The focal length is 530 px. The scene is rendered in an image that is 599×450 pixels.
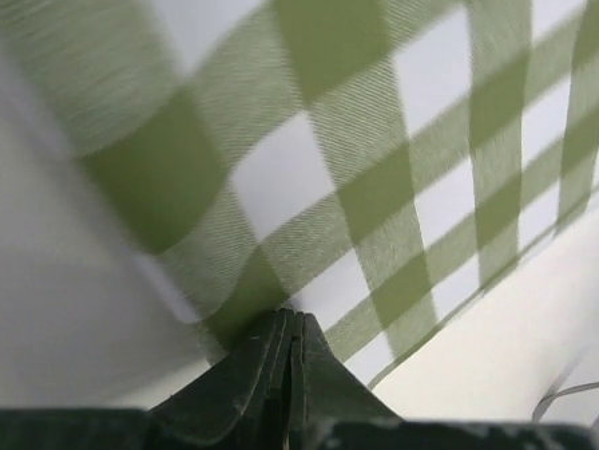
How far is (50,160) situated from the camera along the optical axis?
88 millimetres

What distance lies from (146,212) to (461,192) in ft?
0.337

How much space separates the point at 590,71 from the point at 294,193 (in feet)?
0.385

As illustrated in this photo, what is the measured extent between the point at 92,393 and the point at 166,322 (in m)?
0.024

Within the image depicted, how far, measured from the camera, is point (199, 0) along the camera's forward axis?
9.0 centimetres

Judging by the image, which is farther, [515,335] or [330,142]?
[515,335]

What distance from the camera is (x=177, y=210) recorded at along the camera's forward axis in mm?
108

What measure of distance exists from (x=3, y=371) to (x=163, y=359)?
0.036m

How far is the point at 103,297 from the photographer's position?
108 mm

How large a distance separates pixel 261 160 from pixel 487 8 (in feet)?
0.227

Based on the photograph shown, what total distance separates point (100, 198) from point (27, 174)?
1.3 centimetres

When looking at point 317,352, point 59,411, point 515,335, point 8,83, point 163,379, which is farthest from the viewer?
point 515,335

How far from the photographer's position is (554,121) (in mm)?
177

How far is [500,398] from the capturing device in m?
0.308

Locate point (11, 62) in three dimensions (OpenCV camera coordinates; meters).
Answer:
(-0.042, -0.024, 0.079)

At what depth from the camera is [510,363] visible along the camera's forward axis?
282 mm

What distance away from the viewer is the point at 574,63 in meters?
0.166

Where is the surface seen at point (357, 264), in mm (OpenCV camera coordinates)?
(16, 12, 154)

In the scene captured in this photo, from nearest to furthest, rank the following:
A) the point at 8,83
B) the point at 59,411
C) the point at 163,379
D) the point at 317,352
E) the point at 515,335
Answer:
the point at 59,411, the point at 8,83, the point at 317,352, the point at 163,379, the point at 515,335

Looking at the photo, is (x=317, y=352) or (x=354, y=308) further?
(x=354, y=308)

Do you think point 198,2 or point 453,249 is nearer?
point 198,2

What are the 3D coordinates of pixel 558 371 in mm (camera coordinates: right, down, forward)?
(177, 100, 350)

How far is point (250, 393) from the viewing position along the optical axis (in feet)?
0.278
